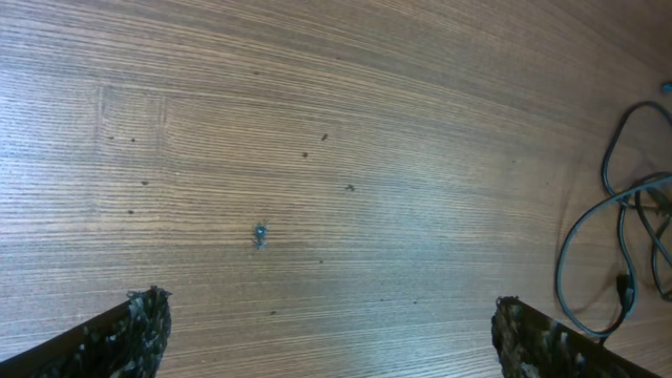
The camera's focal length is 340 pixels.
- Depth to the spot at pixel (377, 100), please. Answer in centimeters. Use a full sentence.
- From where the picture was taken, the spot at pixel (377, 100) is about 30.1 cm away.
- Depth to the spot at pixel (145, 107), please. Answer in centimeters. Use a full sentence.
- From where the picture was taken, the spot at pixel (145, 107) is about 22.8 cm away.
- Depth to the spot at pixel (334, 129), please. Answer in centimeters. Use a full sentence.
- From where the picture was taken, the spot at pixel (334, 129) is about 28.5 cm away.
